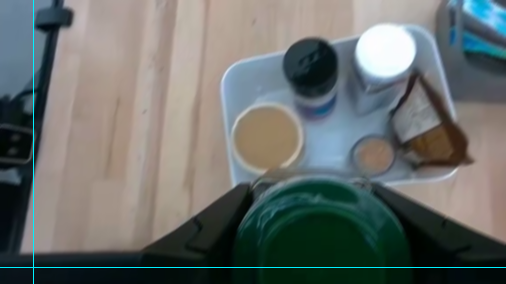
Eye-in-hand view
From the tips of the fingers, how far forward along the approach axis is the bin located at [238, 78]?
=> 19.7 centimeters
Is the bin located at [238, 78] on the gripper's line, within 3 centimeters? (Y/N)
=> N
